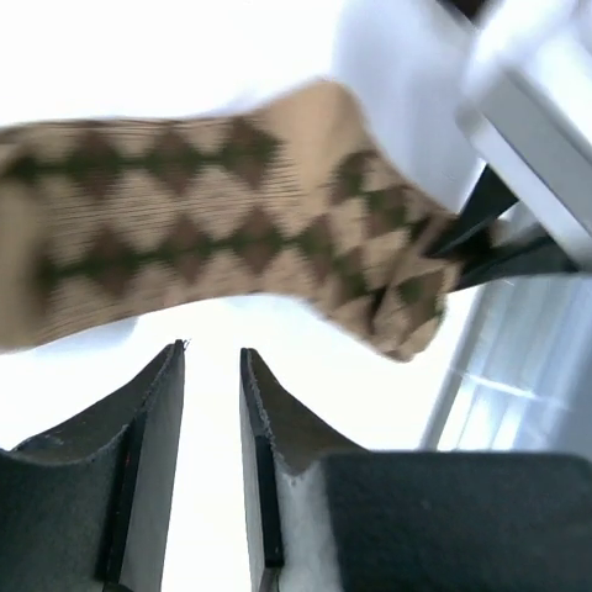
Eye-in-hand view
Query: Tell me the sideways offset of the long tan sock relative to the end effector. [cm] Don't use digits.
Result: Left: five centimetres.
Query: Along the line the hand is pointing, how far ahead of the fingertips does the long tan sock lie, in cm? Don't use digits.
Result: Six centimetres.
